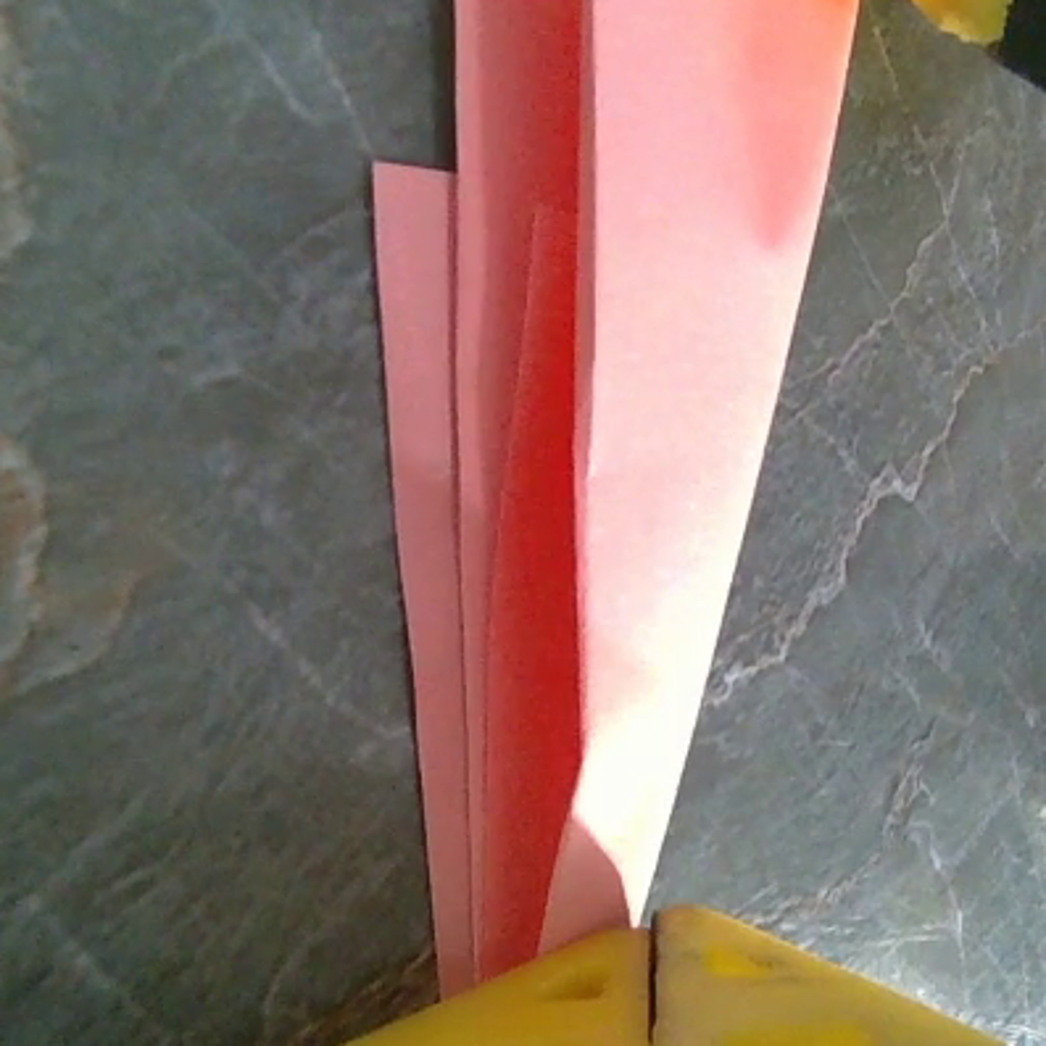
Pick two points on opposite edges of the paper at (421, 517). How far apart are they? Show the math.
Actual span ≈ 6.0 cm
Edges: (412, 169), (432, 919)
Apparent span = √((432 - 412)² + (919 - 169)²) = 750 px
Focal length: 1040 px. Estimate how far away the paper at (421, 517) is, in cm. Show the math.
Distance = focal length × actual span / apparent span = 1040 × 6.0 / 750 = 8.3 cm
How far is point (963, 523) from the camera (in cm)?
13.7
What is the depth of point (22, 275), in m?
0.062
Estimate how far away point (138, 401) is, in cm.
6.7
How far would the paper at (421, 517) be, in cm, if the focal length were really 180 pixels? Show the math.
Distance = focal length × actual span / apparent span = 180 × 6.0 / 750 = 1.4 cm
